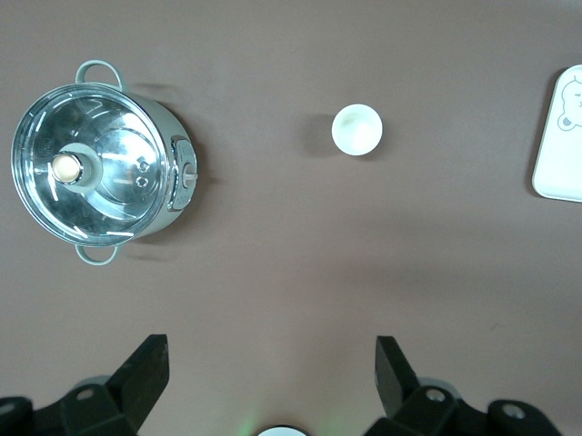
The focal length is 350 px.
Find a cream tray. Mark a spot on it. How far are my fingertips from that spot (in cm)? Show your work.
Where the fingertips would meet: pixel (271, 355), depth ≈ 16.4 cm
Cream tray: pixel (558, 136), depth ≈ 60.1 cm
Ahead = object depth - fingertip depth = 60.1 - 16.4 = 43.7 cm
Right of the fingertips ≈ 46.6 cm
Down from the fingertips ≈ -20.9 cm
Distance = sqrt(ahead^2 + right^2 + down^2) = sqrt(43.7^2 + 46.6^2 + (-20.9)^2) = 67.2 cm
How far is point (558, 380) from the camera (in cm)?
67.6
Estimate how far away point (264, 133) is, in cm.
63.4
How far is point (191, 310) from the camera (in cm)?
69.5
